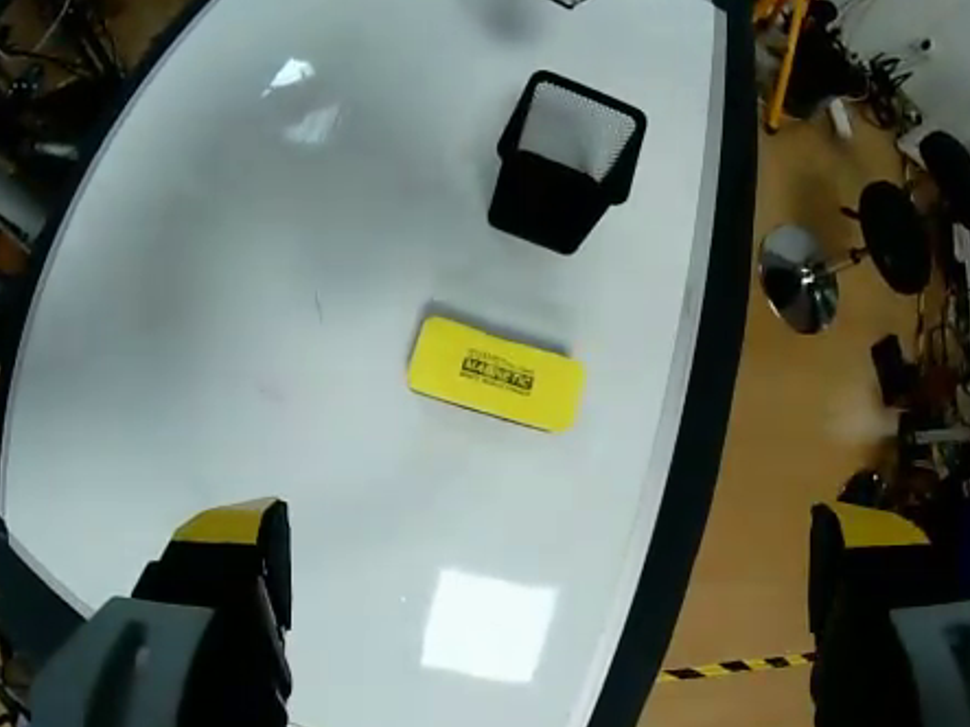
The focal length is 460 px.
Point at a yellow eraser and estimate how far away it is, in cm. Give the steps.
Position in the image: (467, 366)
Opposite edges: (413, 349), (578, 402)
Size in the image = √((578 − 413)² + (402 − 349)²) = 173 px
True size ≈ 11.0 cm
Depth = focal length × true size / size in the image = 460 × 11.0 / 173 = 29.2 cm
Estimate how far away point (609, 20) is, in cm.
42.8
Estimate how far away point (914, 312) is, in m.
1.56
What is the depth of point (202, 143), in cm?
29.7
